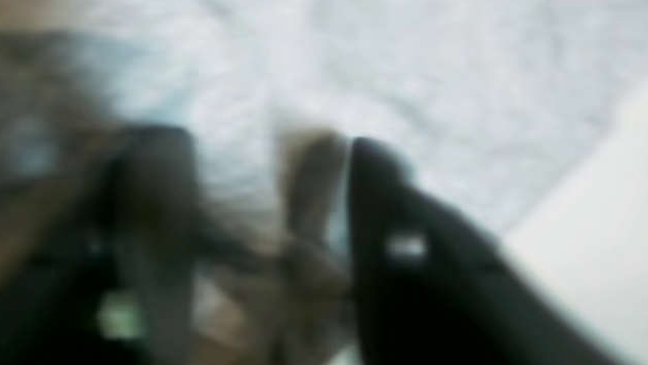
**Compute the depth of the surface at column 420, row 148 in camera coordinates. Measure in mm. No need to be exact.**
112 mm

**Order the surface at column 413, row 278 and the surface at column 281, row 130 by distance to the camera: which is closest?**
the surface at column 413, row 278

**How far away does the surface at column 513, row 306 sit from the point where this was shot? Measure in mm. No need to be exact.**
72 mm

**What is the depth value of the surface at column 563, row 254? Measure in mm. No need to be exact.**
145 mm

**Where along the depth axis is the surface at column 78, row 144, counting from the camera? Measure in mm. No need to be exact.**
95 mm

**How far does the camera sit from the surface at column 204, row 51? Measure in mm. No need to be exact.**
96 mm

